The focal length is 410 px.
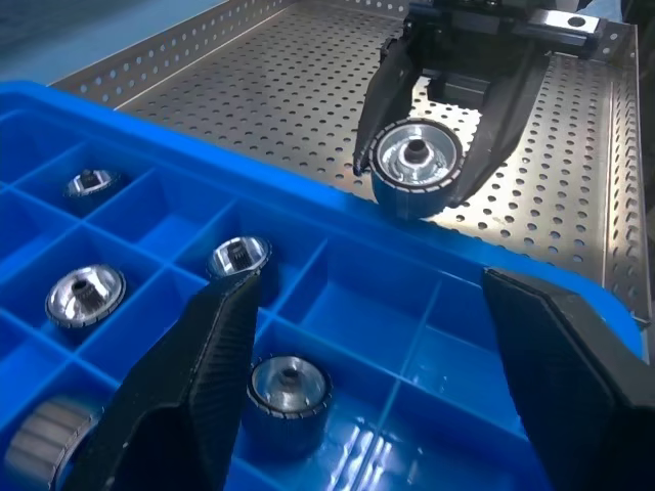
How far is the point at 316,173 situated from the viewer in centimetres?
30.2

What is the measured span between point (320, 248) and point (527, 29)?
12.4 centimetres

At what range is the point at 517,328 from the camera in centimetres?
8.4

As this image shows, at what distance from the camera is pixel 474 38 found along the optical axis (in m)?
0.17

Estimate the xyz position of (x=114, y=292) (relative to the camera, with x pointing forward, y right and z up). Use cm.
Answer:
(18.7, -9.9, -2.0)

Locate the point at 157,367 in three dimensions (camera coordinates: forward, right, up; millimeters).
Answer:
(65, -28, -19)

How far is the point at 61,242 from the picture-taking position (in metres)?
0.19

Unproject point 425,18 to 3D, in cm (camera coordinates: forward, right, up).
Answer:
(17.4, 4.3, 10.1)

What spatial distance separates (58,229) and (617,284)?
12.60 inches

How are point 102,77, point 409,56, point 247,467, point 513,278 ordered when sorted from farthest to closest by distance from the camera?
point 102,77 → point 409,56 → point 247,467 → point 513,278

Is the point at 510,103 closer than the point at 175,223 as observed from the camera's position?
Yes

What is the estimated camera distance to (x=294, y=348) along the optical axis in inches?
6.70

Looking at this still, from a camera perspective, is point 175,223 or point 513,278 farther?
point 175,223

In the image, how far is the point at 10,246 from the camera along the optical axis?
8.71 inches

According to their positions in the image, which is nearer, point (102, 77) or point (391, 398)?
point (391, 398)

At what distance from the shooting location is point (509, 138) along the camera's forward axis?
0.15 m

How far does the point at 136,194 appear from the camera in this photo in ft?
0.73

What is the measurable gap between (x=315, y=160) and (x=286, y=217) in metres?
0.13

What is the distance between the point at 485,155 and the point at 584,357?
101 mm

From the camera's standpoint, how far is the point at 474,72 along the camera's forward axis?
0.18 metres

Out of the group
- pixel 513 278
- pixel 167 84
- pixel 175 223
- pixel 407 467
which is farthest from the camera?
pixel 167 84

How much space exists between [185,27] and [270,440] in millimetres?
405

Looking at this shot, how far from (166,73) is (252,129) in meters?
0.14
